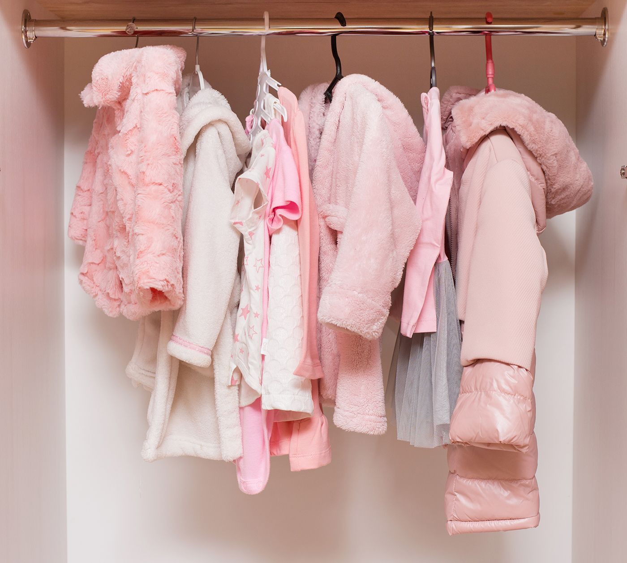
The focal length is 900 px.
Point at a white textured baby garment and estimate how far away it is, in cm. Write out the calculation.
Pixel: (284, 332)
Edges: (284, 219), (284, 420)
Size in the image = 420 - 219 = 201 px
Physical size ~ 25.5 cm
Depth = focal length * physical size / size in the image = 900 * 25.5 / 201 = 114.2 cm
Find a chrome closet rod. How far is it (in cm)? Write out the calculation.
Pixel: (311, 30)
Edges: (22, 30), (606, 26)
Size in the image = sqrt((606 - 22)**2 + (30 - 26)**2) = 584 px
Physical size ~ 76.8 cm
Depth = focal length * physical size / size in the image = 900 * 76.8 / 584 = 118.4 cm
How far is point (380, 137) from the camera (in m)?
1.107
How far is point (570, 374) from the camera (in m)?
1.469
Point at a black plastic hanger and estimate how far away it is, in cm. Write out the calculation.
Pixel: (336, 58)
Edges: (331, 100), (341, 12)
Size in the image = sqrt((341 - 331)**2 + (100 - 12)**2) = 89 px
Physical size ~ 11.9 cm
Depth = focal length * physical size / size in the image = 900 * 11.9 / 89 = 120.3 cm
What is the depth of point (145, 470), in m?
1.492
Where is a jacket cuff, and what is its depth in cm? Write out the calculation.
Pixel: (494, 407)
Edges: (489, 448), (500, 362)
Size in the image = sqrt((500 - 489)**2 + (448 - 362)**2) = 87 px
Physical size ~ 10.0 cm
Depth = focal length * physical size / size in the image = 900 * 10.0 / 87 = 103.4 cm
